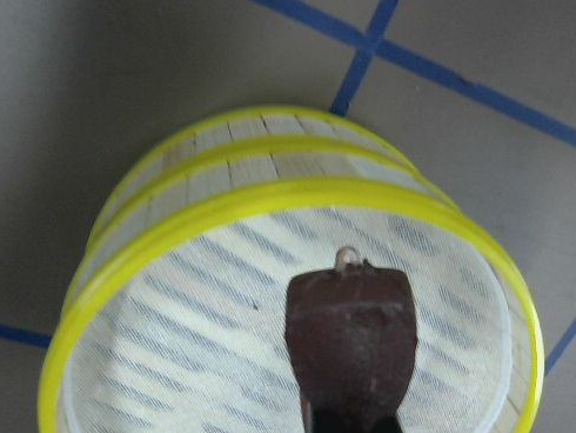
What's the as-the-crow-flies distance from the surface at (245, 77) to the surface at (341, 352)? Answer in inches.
They're about 7.7in apart.

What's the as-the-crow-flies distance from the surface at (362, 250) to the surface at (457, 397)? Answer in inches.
They're about 4.1in apart.

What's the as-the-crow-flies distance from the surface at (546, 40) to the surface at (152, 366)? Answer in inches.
They're about 10.9in apart.

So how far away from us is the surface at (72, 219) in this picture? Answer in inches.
It's roughly 12.2in from the lens.

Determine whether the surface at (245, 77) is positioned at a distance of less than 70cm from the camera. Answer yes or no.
Yes

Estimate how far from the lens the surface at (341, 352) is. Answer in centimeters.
Roughly 13.2cm.

